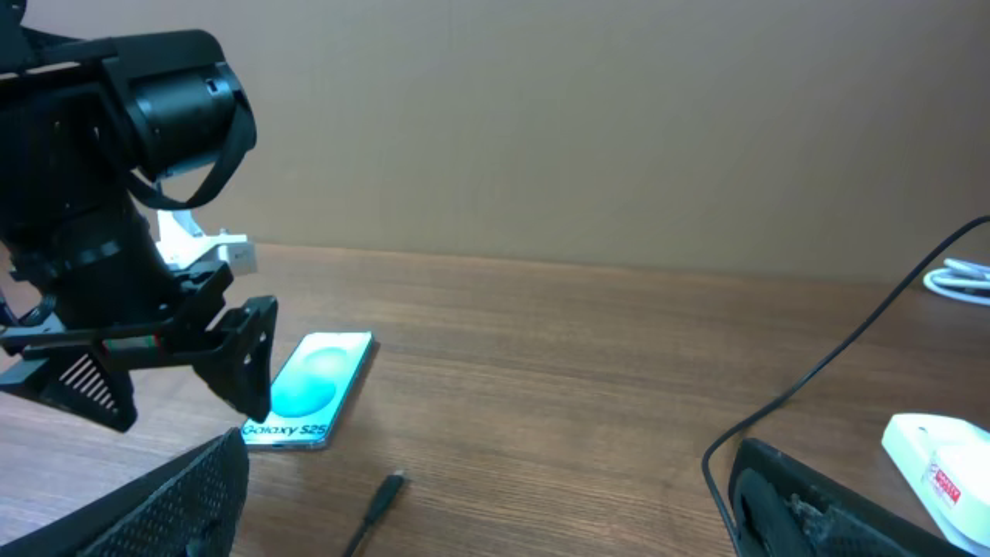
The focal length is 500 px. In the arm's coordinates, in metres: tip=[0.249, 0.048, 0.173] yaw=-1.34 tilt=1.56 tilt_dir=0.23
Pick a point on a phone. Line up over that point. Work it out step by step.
Phone: at (320, 370)
Going straight down, the gripper lands: below the picture
Offset right in the picture ≈ -0.148 m
Offset up in the picture ≈ 0.278 m
Picture right, in the arm's axes = (cos(yaw), sin(yaw)) = (cos(-1.34), sin(-1.34)) = (0.229, -0.973)
Picture up, in the arm's axes = (-sin(yaw), cos(yaw)) = (0.973, 0.229)
Move = offset right · picture right + offset up · picture up = -0.148 · (0.229, -0.973) + 0.278 · (0.973, 0.229) = (0.237, 0.208) m
New position = tip + move = (0.249, 0.048) + (0.237, 0.208) = (0.486, 0.256) m
Length of the move = √(0.237² + 0.208²) = 0.315 m
Lined up to begin with (within 0.02 m)? 0.315 ≥ 0.02, so no
